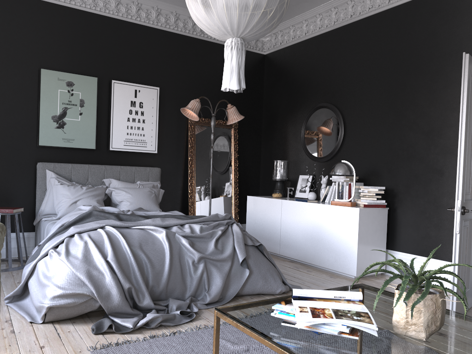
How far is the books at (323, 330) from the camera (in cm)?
180.0
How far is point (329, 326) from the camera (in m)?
1.831
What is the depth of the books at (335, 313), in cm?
178.1
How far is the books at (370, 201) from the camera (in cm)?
533.1
